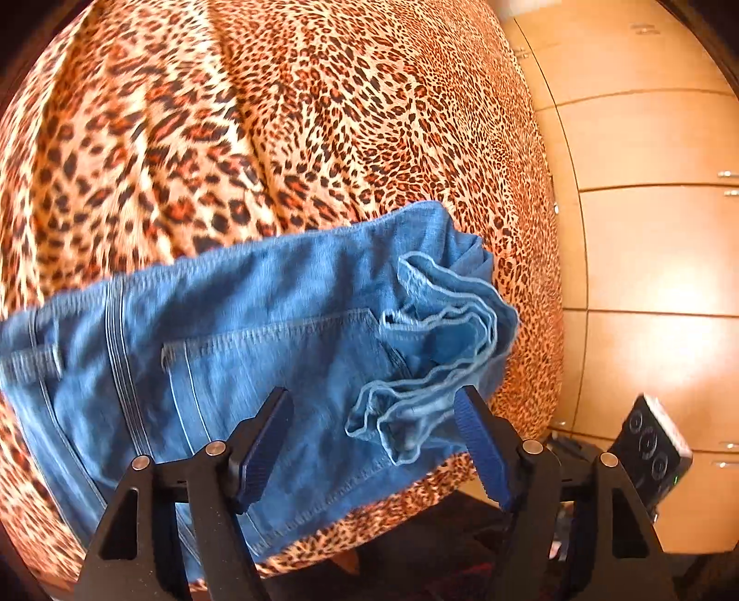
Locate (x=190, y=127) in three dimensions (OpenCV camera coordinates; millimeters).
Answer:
(-158, -162, 169)

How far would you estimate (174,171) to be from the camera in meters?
0.169

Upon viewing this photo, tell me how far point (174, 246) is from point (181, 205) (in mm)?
34

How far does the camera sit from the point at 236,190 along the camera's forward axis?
0.669 feet

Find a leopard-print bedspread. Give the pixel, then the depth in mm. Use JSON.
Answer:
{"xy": [277, 116], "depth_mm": 220}

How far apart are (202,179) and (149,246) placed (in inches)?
2.76

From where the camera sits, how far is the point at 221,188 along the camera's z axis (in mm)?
197

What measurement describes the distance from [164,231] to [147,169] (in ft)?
0.194

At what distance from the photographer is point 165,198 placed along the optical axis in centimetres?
16.7

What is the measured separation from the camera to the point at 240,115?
19.7 centimetres

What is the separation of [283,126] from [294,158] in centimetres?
3.7

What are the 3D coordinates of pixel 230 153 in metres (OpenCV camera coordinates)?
(-0.123, -0.139, 0.197)

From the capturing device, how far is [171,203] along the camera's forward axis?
0.171m

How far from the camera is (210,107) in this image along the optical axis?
0.176 m

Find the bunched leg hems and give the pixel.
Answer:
(439, 333)

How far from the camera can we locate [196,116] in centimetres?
17.0
